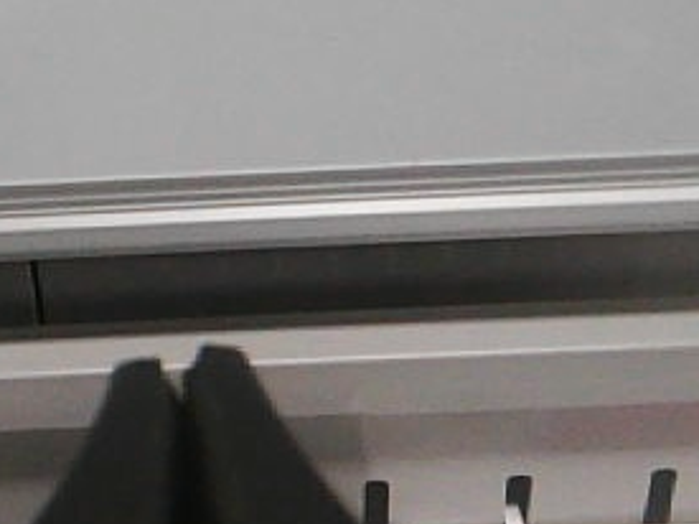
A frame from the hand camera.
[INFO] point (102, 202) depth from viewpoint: 0.294 metres.
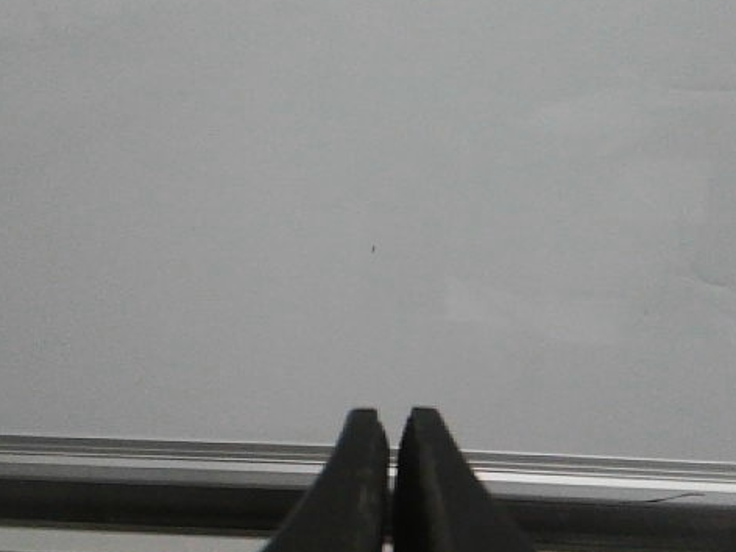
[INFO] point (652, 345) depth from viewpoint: 0.286 metres.
